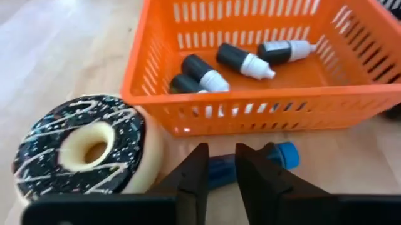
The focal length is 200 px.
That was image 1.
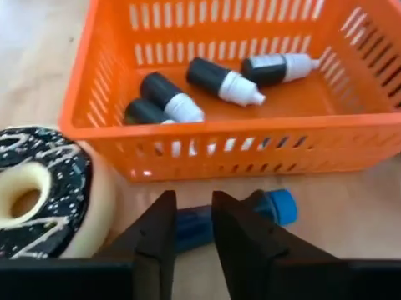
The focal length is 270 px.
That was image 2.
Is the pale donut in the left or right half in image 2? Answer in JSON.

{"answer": "left"}

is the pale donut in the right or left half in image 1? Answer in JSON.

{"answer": "left"}

